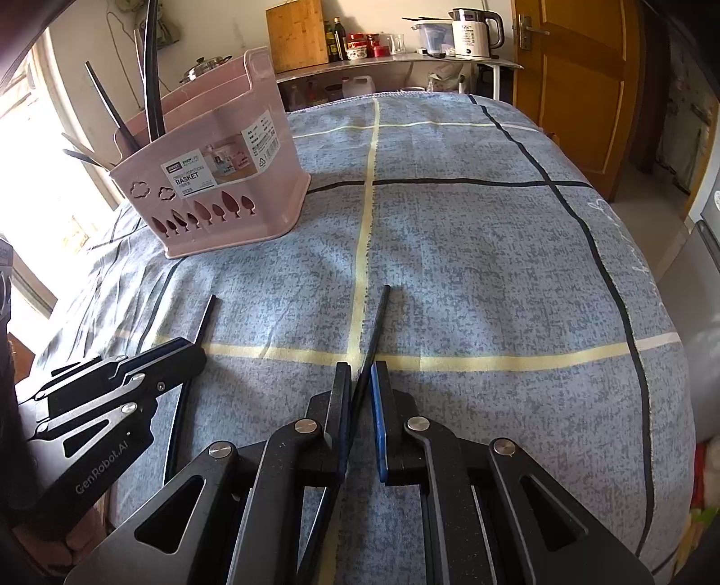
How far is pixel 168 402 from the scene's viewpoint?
0.440 feet

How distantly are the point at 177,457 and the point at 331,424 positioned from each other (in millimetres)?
112

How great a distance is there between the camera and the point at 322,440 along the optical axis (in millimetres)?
74

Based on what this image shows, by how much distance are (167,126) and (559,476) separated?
13.32 inches

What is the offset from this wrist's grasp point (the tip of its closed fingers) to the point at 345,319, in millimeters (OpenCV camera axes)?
(-8, -28, 15)

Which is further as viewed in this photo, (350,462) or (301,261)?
(301,261)

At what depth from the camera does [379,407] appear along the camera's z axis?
89mm

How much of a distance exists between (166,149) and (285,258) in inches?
4.72

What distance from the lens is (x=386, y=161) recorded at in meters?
0.235

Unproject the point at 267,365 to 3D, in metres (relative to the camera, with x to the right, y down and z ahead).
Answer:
(-0.048, 0.033, 0.137)

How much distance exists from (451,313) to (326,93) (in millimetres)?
1489

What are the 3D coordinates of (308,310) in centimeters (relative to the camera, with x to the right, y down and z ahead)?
(-2.8, 0.5, 15.2)

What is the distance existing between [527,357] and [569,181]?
191mm

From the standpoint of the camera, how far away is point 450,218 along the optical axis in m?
0.174

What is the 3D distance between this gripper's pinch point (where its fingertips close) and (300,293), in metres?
0.062

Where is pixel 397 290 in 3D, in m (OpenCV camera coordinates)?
(0.021, -0.007, 0.148)

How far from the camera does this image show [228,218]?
7.53 inches

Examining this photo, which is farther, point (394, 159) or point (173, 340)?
point (394, 159)

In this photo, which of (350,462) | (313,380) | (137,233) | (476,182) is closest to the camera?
(350,462)

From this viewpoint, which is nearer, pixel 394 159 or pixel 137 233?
pixel 394 159

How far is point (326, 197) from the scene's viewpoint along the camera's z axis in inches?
8.48

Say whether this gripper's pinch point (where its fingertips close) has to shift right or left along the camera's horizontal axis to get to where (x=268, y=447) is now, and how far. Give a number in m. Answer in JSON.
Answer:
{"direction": "left", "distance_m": 0.026}

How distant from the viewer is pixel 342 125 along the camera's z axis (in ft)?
1.053

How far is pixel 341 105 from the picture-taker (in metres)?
0.374

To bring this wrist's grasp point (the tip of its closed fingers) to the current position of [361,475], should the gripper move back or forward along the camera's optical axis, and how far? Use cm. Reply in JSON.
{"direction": "back", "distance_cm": 2.9}

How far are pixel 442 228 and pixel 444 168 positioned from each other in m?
0.085

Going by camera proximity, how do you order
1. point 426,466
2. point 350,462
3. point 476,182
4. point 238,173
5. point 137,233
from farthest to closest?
point 137,233 → point 476,182 → point 238,173 → point 350,462 → point 426,466
